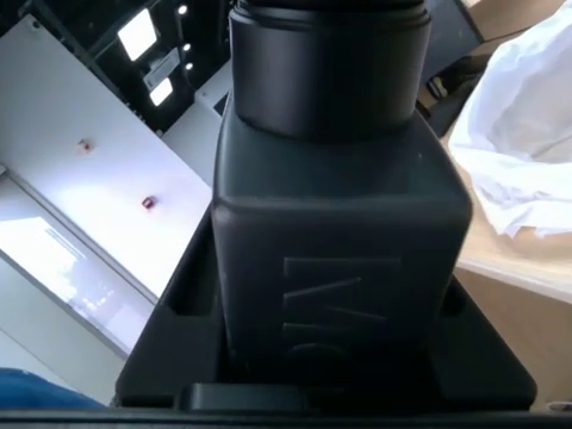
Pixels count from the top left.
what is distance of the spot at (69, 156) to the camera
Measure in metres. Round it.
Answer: I'd estimate 3.28 metres.
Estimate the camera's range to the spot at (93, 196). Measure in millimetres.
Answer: I'd estimate 3351 millimetres.
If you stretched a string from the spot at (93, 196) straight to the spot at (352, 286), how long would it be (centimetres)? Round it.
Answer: I get 370 centimetres.
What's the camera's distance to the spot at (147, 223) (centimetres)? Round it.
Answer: Roughly 345 centimetres from the viewpoint.
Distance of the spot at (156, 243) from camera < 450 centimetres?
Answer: Yes
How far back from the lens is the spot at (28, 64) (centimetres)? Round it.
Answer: It's about 309 centimetres away.
